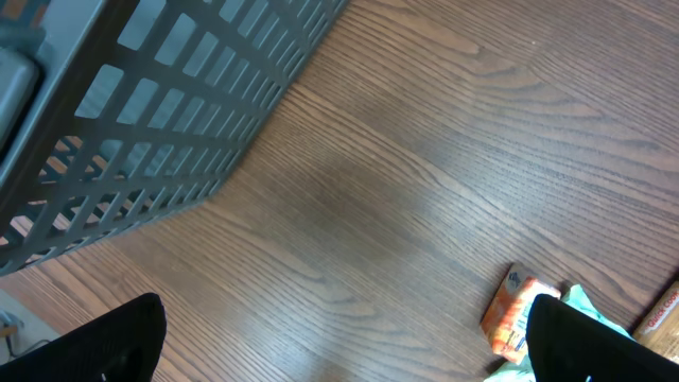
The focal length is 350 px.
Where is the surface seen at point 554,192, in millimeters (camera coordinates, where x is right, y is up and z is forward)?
(207, 0, 331)

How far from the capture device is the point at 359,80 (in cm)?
36.0

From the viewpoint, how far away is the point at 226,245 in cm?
39.3

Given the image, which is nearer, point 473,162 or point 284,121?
point 473,162

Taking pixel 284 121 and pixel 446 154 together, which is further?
pixel 284 121

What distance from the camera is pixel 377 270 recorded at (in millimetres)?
365

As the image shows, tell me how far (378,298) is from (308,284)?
0.254ft

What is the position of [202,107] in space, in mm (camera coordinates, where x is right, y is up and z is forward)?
(-92, 56, 228)

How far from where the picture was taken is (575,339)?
79mm

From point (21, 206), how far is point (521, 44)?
0.394m

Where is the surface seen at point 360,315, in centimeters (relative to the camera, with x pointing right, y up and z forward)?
(2.1, -13.2, 37.0)

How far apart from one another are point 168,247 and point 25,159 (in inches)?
11.54

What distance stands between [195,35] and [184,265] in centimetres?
30.4

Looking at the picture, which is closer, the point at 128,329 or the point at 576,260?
the point at 128,329

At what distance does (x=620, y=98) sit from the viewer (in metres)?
0.319

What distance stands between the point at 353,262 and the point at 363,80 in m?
0.192

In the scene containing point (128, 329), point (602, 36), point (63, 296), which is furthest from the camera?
point (63, 296)

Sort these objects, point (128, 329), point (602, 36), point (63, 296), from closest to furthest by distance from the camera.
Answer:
point (128, 329), point (602, 36), point (63, 296)

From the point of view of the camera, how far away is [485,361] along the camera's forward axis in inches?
13.74

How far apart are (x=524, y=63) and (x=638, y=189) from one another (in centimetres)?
15.9

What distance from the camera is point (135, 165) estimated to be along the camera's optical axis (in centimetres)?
21.8

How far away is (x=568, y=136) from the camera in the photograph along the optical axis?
32.8cm

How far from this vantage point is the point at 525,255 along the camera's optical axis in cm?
33.8
